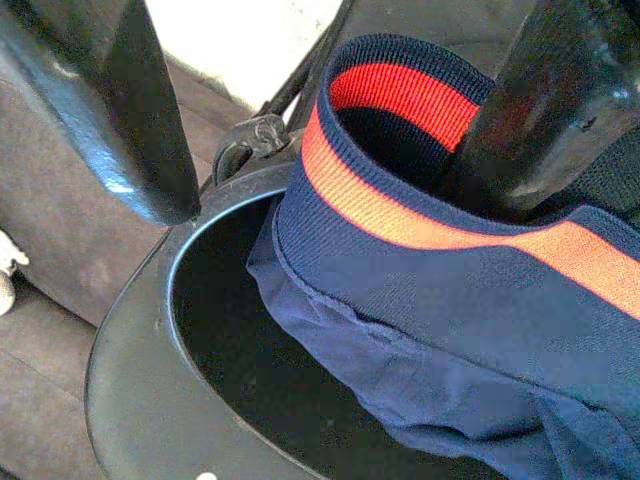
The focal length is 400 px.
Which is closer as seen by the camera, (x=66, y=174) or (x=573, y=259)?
(x=573, y=259)

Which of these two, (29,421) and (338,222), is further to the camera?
(29,421)

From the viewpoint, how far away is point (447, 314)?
0.114m

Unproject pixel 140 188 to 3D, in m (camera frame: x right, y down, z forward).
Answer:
(-0.034, -0.011, 0.076)

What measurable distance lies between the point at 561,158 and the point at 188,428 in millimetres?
337

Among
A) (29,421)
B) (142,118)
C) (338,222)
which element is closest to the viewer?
(142,118)

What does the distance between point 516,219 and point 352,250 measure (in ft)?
0.117

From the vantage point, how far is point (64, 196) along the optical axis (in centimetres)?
62.4

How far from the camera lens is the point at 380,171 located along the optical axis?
74mm

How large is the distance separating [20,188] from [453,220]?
30.35 inches

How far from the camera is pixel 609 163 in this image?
0.276 ft

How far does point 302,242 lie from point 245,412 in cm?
22.3

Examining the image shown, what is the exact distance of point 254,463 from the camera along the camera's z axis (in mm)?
322

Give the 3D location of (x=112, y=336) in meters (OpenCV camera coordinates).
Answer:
(-0.173, 0.076, 0.331)

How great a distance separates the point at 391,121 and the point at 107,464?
35.5 centimetres

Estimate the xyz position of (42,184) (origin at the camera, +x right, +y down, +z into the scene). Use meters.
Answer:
(-0.436, -0.094, 0.627)

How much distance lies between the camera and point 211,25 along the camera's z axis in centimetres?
81.2

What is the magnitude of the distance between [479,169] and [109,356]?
0.340 metres

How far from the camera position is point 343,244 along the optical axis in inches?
3.70

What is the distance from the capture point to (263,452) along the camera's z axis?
1.064 ft

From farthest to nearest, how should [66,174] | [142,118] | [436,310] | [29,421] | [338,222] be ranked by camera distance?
[29,421], [66,174], [436,310], [338,222], [142,118]

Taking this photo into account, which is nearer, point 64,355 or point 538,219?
point 538,219

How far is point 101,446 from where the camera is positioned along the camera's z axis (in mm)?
319
